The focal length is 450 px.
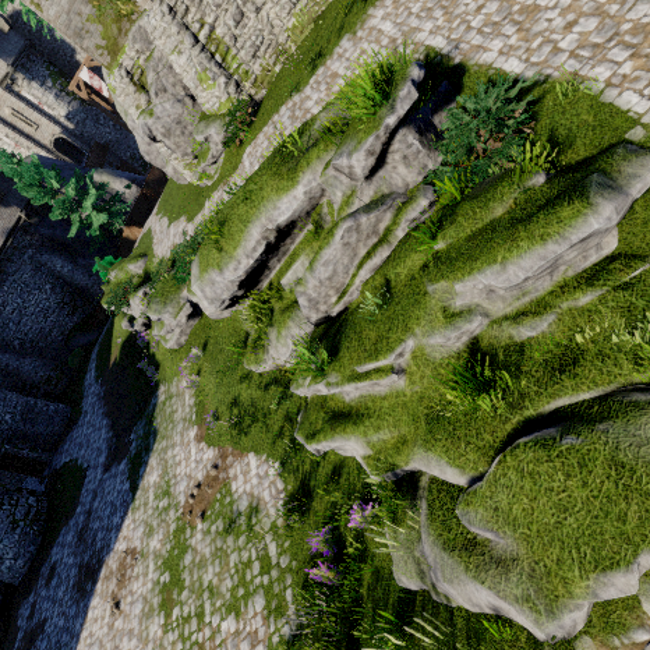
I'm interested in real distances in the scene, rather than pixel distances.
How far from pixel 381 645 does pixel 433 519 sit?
2.42 meters

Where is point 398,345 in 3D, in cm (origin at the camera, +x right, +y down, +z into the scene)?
(115, 34, 687)

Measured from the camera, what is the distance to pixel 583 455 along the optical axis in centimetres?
455

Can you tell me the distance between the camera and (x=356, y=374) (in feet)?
24.9

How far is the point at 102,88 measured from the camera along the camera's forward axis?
4670cm

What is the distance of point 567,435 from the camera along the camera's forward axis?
4.72m

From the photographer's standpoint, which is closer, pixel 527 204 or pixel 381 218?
pixel 527 204

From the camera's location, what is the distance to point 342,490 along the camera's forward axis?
31.6ft

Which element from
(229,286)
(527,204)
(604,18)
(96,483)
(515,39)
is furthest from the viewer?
(96,483)

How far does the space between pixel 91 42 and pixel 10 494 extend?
962 inches

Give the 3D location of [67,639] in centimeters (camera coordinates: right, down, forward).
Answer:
(-1005, 1236, 1689)

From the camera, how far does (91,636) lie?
15.2 metres

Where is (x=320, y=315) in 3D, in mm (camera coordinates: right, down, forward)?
(-81, -151, 9667)

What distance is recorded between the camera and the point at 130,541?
53.0 feet

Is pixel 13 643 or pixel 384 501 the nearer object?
pixel 384 501

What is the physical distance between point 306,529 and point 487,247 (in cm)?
771

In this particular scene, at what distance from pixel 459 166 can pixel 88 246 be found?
1406 inches

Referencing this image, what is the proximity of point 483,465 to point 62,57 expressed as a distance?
59.6m

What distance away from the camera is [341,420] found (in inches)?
321

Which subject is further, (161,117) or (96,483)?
(96,483)

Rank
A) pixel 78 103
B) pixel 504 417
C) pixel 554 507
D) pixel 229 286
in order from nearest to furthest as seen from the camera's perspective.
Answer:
pixel 554 507 < pixel 504 417 < pixel 229 286 < pixel 78 103

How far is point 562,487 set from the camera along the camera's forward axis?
4513mm

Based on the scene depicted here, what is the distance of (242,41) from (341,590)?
19.0m
